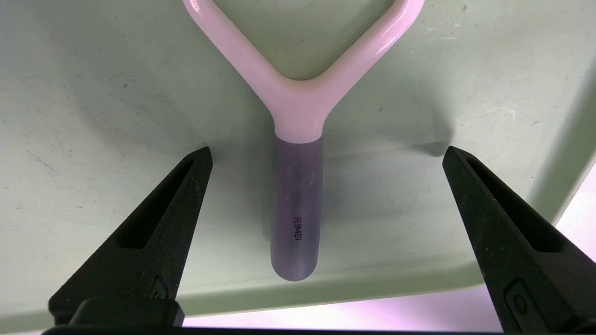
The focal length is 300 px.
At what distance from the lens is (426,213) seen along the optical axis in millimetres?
152

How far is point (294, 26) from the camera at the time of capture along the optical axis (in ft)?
0.302

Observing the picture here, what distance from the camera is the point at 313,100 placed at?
9.6 centimetres

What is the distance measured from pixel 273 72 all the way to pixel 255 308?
0.509 ft

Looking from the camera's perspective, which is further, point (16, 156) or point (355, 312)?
point (355, 312)

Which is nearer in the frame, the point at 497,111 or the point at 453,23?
the point at 453,23

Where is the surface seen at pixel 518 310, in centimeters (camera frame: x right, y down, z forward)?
(5.4, 3.5, 7.5)

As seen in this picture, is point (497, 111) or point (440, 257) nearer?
point (497, 111)

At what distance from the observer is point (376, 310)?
0.732 feet

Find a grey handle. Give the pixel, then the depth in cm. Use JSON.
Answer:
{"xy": [297, 210], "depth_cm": 12.0}

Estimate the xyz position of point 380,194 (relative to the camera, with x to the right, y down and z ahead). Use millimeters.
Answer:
(38, 12, 142)

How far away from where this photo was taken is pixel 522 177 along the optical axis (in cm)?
13.7

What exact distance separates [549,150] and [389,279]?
0.110 meters

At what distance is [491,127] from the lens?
0.390 ft

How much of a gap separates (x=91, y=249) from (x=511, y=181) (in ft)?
0.712

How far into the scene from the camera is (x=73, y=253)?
166 mm

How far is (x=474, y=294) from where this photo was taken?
21.2 centimetres

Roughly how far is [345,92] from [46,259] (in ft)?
0.623
